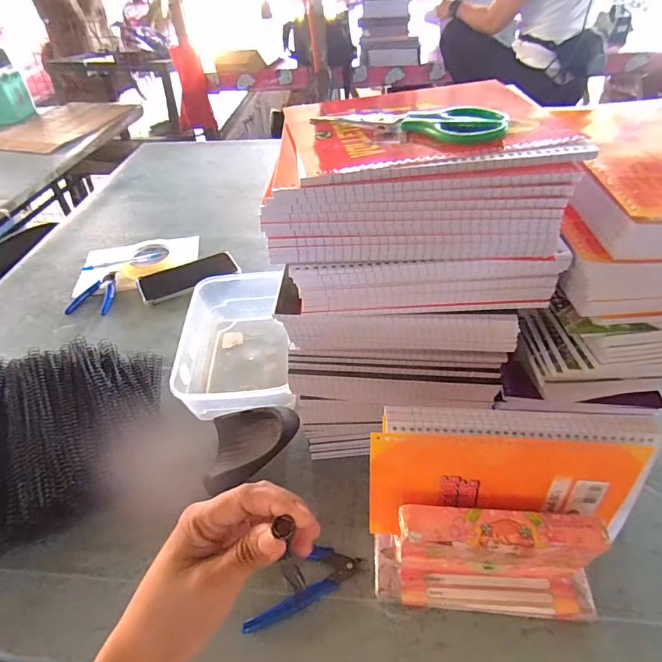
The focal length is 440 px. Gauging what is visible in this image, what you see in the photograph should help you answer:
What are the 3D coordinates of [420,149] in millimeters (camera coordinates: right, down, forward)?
(62, -125, 301)

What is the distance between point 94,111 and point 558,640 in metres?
2.635

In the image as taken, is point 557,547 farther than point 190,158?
No

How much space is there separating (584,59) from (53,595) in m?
2.165

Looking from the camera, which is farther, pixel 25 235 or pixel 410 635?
pixel 25 235

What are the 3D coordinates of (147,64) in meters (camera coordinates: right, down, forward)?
(-0.995, -1.444, 2.372)

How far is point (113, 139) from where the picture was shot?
6.726 feet

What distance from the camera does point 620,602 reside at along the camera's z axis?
39.1 cm

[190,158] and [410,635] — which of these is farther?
[190,158]

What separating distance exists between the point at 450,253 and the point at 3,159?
7.705 ft

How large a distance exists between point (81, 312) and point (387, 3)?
2295 mm

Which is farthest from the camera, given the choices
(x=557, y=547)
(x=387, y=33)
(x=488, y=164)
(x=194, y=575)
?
(x=387, y=33)

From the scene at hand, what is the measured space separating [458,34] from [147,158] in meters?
1.483

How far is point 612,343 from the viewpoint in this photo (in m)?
0.336

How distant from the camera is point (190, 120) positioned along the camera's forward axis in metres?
2.248

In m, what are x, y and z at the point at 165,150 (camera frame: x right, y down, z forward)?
(-0.511, -0.557, 1.352)

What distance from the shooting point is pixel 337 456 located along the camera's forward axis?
507mm

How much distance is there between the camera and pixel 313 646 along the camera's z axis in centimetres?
38.4

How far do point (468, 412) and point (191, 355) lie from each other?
38.6cm

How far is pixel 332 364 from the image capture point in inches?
16.36

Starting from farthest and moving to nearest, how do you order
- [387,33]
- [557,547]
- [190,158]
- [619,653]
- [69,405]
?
[387,33] → [190,158] → [69,405] → [619,653] → [557,547]

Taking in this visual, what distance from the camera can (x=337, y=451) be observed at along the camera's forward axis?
0.506 metres

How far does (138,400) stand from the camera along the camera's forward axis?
56.4 cm
